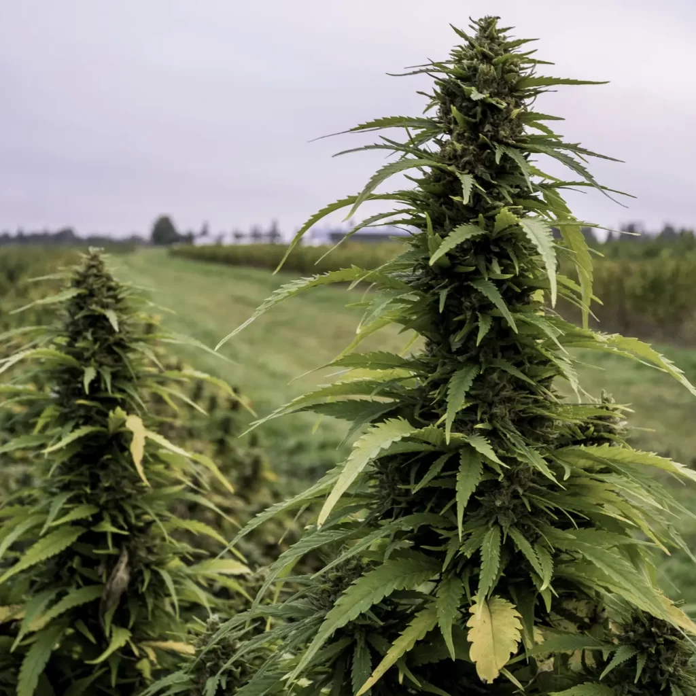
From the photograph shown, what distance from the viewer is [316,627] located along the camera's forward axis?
60.9 inches

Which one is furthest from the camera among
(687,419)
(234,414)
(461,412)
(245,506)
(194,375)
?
(687,419)

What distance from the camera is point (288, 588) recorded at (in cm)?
464

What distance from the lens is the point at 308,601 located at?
1.69 m

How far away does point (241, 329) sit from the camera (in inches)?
58.4

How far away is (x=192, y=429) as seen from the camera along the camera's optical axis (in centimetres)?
689

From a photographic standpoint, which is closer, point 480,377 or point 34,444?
point 480,377

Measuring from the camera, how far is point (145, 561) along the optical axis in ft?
8.95

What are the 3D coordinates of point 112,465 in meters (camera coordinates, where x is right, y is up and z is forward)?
(-0.99, -0.49, 2.71)

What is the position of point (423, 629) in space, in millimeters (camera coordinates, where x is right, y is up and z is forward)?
(169, -629, 1442)

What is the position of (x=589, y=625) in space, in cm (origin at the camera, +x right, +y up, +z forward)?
(61, -71, 164)

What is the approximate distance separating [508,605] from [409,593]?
28 cm

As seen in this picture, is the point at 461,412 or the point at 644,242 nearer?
the point at 461,412

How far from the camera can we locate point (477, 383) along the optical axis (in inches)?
62.1

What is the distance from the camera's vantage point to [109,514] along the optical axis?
2.69 m

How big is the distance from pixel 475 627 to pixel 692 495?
7.28 m

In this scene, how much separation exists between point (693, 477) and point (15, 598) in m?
2.66

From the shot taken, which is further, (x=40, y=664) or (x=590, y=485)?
(x=40, y=664)

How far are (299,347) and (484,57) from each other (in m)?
13.9

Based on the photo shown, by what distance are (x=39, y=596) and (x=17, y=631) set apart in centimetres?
38

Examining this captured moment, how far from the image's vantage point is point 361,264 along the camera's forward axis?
78.8 ft

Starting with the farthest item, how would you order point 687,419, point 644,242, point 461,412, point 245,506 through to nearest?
point 644,242 → point 687,419 → point 245,506 → point 461,412

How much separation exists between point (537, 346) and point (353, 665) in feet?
2.83
